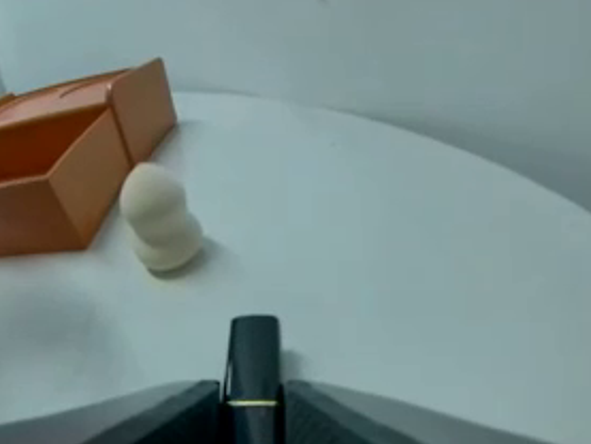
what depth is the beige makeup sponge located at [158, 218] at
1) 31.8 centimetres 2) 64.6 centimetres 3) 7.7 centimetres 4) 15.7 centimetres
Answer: 4
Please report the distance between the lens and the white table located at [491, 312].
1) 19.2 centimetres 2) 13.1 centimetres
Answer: 2
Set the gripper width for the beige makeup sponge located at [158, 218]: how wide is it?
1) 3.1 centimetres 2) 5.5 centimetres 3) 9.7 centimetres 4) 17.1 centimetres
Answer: 1
